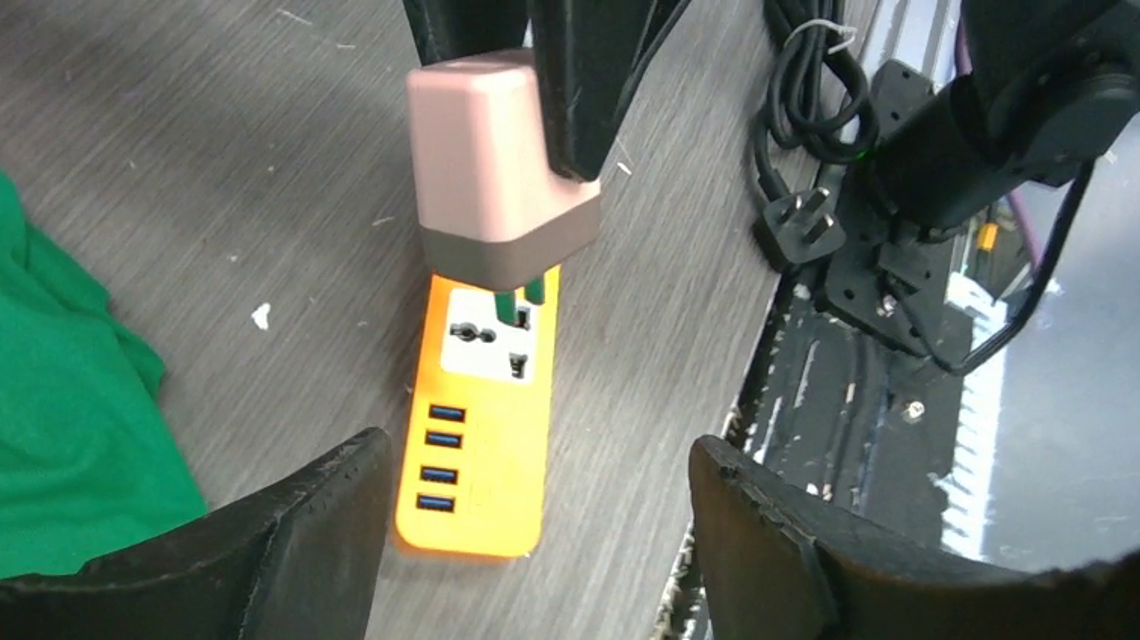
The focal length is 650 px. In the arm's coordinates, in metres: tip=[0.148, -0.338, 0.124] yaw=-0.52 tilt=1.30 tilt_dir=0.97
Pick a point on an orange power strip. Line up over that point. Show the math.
Orange power strip: pixel (471, 486)
Going straight down, the gripper lands at: (477, 509)
Offset right in the image ≈ -0.002 m
Offset up in the image ≈ 0.008 m
Image right, in the arm's axes = (cos(yaw), sin(yaw)) = (cos(-0.52), sin(-0.52)) = (0.868, -0.497)
Image up, in the arm's axes = (-sin(yaw), cos(yaw)) = (0.497, 0.868)
Move = offset right · image right + offset up · image up = -0.002 · (0.868, -0.497) + 0.008 · (0.497, 0.868) = (0.002, 0.008) m
New position = tip + move = (0.148, -0.338) + (0.002, 0.008) = (0.150, -0.330) m
Distance to move = √(0.002² + 0.008²) = 0.008 m
Lined up before the move (within 0.02 m)? 0.008 < 0.02, so yes
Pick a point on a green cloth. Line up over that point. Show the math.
Green cloth: pixel (49, 474)
Going straight down, the gripper lands at: (477, 509)
Offset right in the image ≈ -0.125 m
Offset up in the image ≈ 0.002 m
Image right, in the arm's axes = (cos(yaw), sin(yaw)) = (cos(-0.52), sin(-0.52)) = (0.868, -0.497)
Image up, in the arm's axes = (-sin(yaw), cos(yaw)) = (0.497, 0.868)
Move = offset right · image right + offset up · image up = -0.125 · (0.868, -0.497) + 0.002 · (0.497, 0.868) = (-0.108, 0.064) m
New position = tip + move = (0.148, -0.338) + (-0.108, 0.064) = (0.040, -0.274) m
Distance to move = √((-0.108)² + 0.064²) = 0.126 m
Lined up before the move (within 0.02 m)? 0.126 ≥ 0.02, so no
